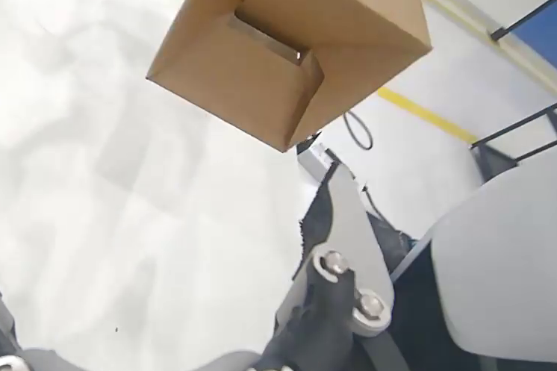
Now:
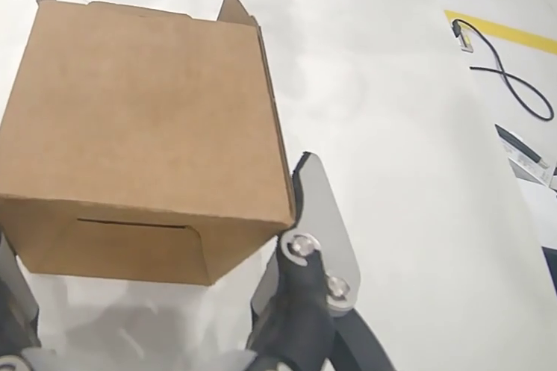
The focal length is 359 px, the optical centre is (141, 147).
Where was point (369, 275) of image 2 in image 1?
[207, 246]
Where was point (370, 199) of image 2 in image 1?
[215, 202]
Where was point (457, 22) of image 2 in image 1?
hidden
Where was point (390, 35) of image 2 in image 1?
hidden
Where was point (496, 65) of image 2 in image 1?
hidden
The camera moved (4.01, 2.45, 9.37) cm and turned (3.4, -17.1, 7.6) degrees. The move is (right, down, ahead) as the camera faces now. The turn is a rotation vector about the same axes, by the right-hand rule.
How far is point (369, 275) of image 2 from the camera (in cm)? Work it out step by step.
Match in image 1: (207, 246)
Lens distortion: too large to triangulate
Depth ≈ 16.9 cm
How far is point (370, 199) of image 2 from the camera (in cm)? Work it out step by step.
Match in image 1: (215, 202)
Lens distortion: too large to triangulate
Depth ≈ 19.3 cm
